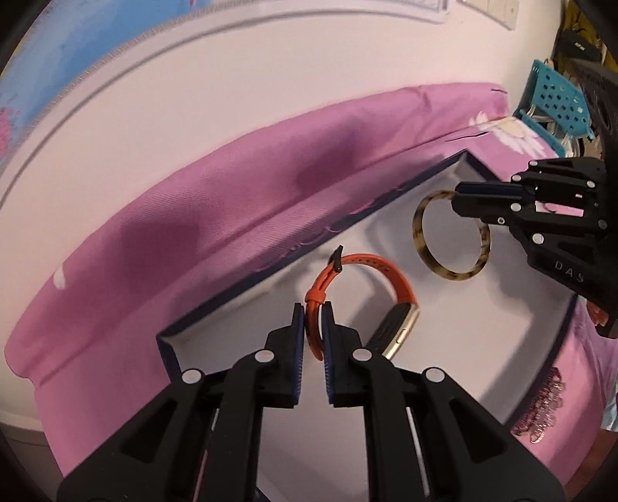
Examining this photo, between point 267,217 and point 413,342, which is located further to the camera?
point 267,217

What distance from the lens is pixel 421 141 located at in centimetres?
26.6

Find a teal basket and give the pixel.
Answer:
[556, 96]

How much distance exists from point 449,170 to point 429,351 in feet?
0.53

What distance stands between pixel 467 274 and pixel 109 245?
0.904ft

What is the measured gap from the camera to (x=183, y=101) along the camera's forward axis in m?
0.12

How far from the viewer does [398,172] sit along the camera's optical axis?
196 mm

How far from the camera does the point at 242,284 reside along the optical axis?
134 millimetres

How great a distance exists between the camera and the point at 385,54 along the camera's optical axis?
169 millimetres

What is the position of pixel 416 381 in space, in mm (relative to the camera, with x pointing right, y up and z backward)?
(36, -45, -66)

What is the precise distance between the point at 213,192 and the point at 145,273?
100 millimetres

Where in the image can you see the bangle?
(420, 239)

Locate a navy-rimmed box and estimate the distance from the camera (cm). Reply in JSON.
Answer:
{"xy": [229, 295], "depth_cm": 13.4}

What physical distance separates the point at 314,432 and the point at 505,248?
0.21 m

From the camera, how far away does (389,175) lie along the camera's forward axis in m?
0.19

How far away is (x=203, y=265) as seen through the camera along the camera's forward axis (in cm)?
16.6

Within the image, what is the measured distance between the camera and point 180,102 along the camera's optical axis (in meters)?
0.12

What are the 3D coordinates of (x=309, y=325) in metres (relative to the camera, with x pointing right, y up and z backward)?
(-0.001, -0.038, -0.114)

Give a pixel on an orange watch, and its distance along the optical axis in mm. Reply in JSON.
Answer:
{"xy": [390, 276], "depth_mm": 139}

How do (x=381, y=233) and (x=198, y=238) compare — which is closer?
(x=381, y=233)

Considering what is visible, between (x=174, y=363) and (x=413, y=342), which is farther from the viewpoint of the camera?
(x=413, y=342)
